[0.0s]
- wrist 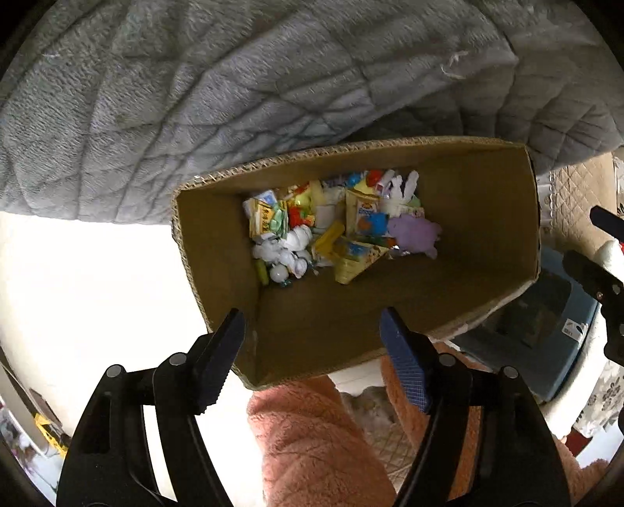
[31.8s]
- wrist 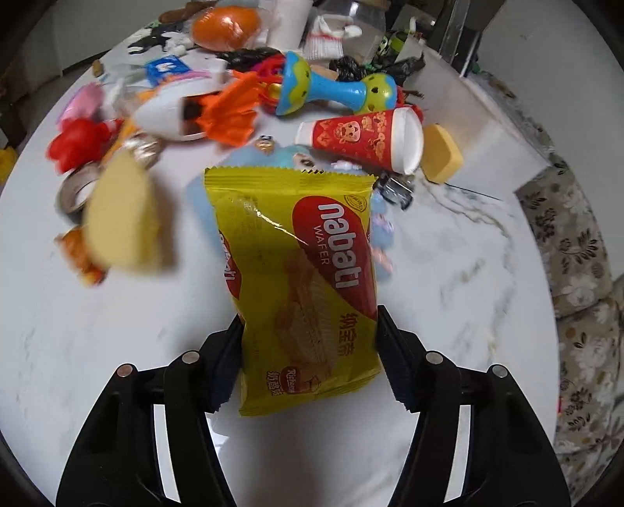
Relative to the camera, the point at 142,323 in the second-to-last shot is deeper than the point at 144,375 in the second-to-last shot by 51.2 cm.
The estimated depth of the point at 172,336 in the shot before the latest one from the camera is 59.9 cm.
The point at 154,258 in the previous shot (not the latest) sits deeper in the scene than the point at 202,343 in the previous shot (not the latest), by 45.8 cm.
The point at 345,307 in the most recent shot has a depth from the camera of 9.5 cm.
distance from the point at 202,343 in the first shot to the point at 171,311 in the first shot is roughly 62.2 cm
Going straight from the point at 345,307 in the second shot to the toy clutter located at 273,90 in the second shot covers 17.3 cm.
